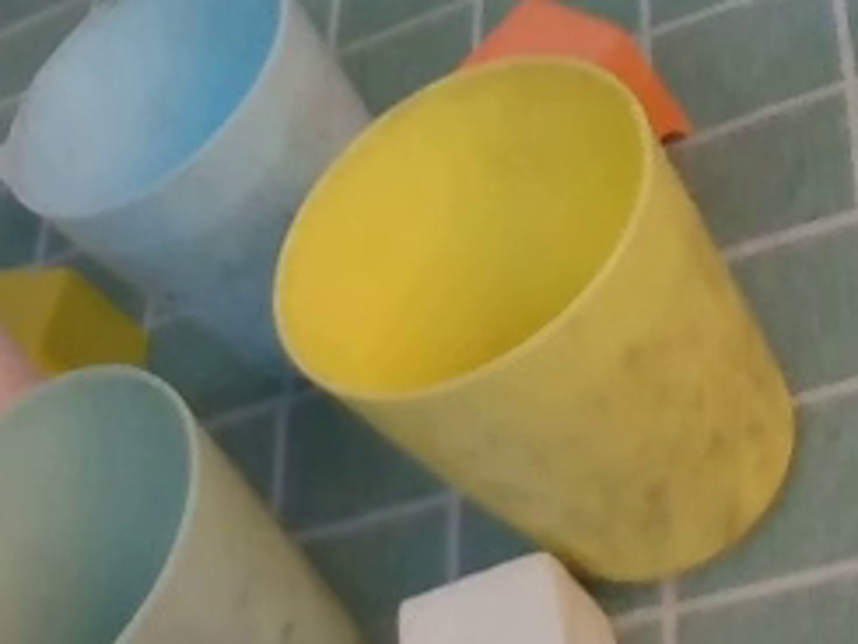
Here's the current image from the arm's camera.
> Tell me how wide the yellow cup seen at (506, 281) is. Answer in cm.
The real-world width of the yellow cup seen at (506, 281) is close to 6.8 cm.
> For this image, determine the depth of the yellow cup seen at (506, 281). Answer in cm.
Relative to the camera, the yellow cup seen at (506, 281) sits at a depth of 43.2 cm.
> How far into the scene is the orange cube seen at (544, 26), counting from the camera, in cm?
The orange cube seen at (544, 26) lies at roughly 49.1 cm from the camera.
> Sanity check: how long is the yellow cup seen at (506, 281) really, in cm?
The real-world length of the yellow cup seen at (506, 281) comes to approximately 10.2 cm.
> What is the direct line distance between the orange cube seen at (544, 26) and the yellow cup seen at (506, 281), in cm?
The Euclidean distance from the orange cube seen at (544, 26) to the yellow cup seen at (506, 281) measures 8.2 cm.
